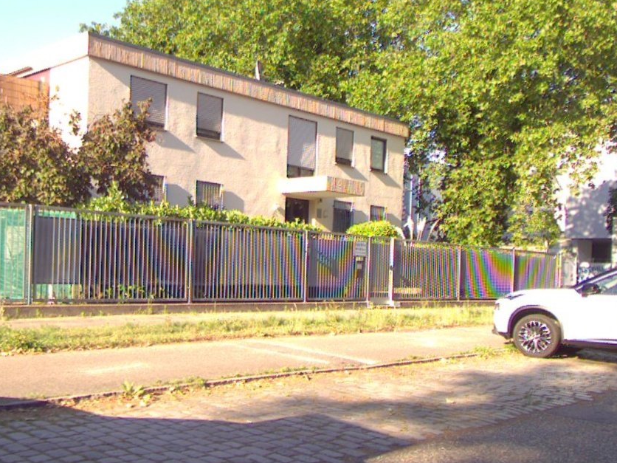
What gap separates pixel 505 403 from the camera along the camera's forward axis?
333 inches

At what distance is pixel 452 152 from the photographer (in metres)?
34.7

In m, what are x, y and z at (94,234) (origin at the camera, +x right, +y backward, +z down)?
(-4.32, -14.43, 0.03)

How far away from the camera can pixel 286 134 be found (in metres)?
26.8

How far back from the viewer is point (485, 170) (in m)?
33.6

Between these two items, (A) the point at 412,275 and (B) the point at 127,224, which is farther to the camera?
(A) the point at 412,275

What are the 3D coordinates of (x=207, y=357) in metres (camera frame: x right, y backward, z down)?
(-1.33, -9.59, 1.59)

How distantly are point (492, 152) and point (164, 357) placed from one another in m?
28.2

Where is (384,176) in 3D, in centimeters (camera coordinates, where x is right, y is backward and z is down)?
(298, -3182, -215)

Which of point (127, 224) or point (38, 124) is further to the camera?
point (38, 124)

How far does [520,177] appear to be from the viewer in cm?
3388

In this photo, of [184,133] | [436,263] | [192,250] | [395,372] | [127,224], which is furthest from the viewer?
[436,263]

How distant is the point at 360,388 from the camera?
8.66 meters

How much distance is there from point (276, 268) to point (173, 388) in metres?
11.4

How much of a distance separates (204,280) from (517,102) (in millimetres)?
19559

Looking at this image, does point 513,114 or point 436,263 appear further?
point 513,114

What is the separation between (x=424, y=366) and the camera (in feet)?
35.9

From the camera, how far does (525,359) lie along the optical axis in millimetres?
12595

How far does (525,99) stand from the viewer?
34.7m

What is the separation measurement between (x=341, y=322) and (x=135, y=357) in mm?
6833

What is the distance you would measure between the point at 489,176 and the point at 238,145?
12879 millimetres

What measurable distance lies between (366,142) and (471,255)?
6.56 m

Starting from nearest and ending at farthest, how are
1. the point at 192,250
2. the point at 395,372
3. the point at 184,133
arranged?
the point at 395,372, the point at 192,250, the point at 184,133
